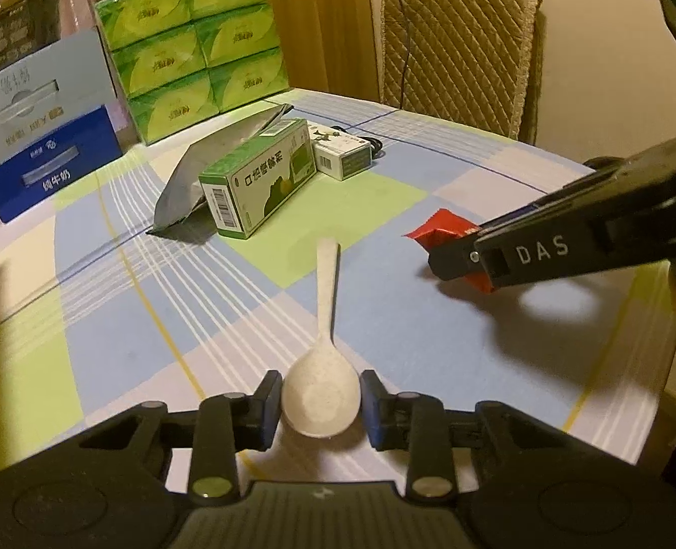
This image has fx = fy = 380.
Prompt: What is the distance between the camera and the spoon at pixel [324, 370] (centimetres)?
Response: Approximately 15.5 cm.

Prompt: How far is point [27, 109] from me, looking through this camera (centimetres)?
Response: Approximately 34.2 cm.

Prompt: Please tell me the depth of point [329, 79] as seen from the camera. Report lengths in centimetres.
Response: Approximately 89.5 cm.

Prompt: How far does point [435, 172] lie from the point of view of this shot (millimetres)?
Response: Approximately 320 mm.

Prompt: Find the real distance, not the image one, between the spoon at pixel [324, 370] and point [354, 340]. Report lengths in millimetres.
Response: Approximately 39 mm.

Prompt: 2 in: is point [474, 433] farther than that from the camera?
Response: Yes.

